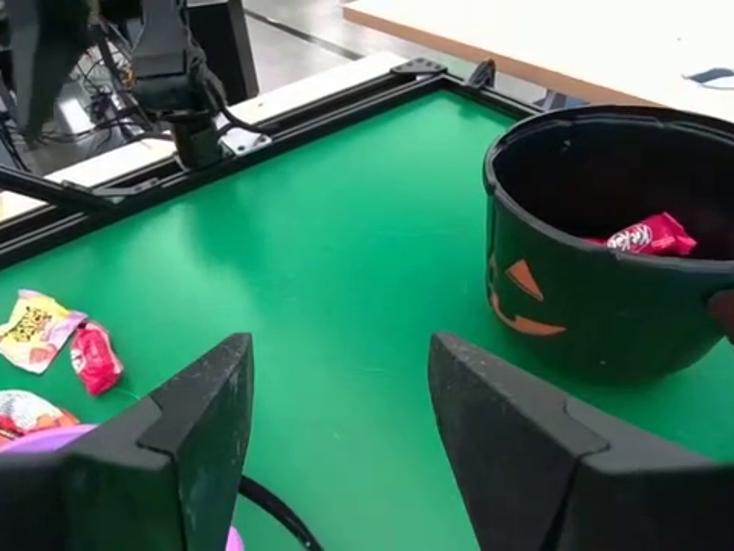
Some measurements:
Question: Does the right side of the frame lie nearer to the red candy seen at (95, 361) than the left side does?
Answer: No.

Question: If the red candy seen at (95, 361) were pushed a little toward the left edge of the frame, would it get farther from the centre?
Answer: Yes.

